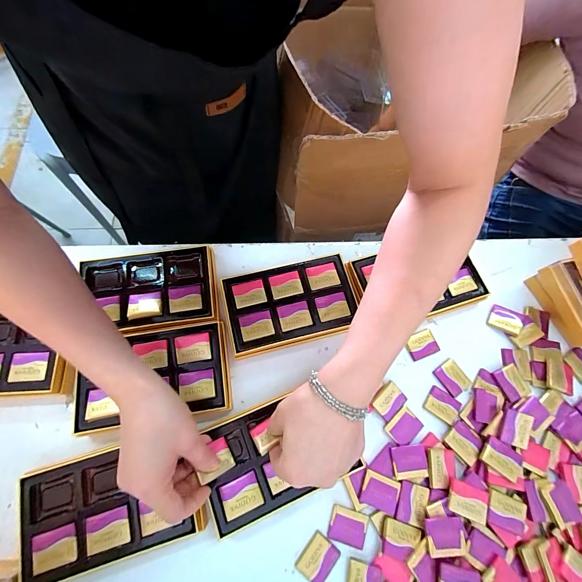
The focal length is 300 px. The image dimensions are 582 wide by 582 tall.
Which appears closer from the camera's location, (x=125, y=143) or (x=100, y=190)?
(x=125, y=143)

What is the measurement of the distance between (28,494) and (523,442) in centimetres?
53.8

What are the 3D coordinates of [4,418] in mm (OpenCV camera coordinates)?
(-334, 148, 344)

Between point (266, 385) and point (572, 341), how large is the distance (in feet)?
1.27

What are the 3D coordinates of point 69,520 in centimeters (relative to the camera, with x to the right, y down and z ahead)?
(-22.0, 22.7, 29.3)

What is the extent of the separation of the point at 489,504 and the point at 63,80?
65.7 cm

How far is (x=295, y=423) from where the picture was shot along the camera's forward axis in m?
0.24

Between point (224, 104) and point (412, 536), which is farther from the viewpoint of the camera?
point (224, 104)

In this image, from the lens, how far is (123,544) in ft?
0.94

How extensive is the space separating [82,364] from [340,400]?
21.4 cm

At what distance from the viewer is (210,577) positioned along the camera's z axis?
31.0 cm

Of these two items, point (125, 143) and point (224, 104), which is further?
point (125, 143)

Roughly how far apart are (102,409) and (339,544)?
296 mm

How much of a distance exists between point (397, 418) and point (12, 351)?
0.46 metres

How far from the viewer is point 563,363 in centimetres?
39.0

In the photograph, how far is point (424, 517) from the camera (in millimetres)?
318

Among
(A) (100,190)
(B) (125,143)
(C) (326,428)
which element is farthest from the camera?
(A) (100,190)

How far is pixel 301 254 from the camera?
43.6 centimetres

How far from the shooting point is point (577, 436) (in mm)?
360

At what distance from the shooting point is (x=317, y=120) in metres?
0.43

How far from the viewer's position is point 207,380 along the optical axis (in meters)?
0.34

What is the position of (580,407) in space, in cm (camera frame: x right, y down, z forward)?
(36.5, 14.7, 37.3)

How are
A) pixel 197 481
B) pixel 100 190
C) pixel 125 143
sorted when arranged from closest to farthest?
pixel 197 481 → pixel 125 143 → pixel 100 190
